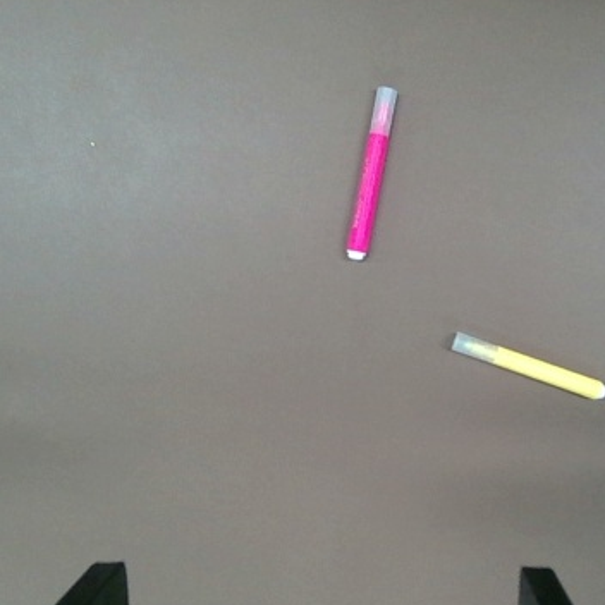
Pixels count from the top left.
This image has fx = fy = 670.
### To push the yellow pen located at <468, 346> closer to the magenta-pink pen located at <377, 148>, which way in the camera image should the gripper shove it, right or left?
Left.

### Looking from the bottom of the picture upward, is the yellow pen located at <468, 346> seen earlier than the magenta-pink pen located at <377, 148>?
Yes.

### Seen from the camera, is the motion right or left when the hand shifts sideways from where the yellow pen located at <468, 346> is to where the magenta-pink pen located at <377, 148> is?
Left.

